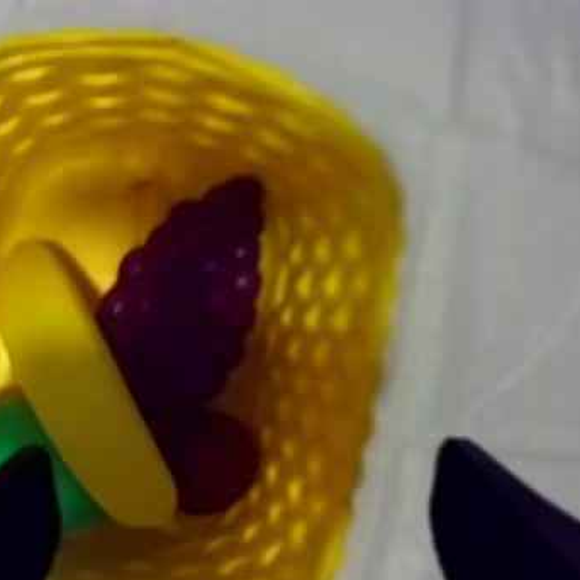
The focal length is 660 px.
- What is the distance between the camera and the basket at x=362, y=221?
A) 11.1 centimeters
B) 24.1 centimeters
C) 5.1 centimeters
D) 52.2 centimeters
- B) 24.1 centimeters
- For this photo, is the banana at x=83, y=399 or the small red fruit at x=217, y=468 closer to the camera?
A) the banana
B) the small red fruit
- A) the banana
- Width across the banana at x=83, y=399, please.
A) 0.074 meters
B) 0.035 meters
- B) 0.035 meters
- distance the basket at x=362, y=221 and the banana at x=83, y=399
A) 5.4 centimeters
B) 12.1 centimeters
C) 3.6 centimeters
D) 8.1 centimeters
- B) 12.1 centimeters
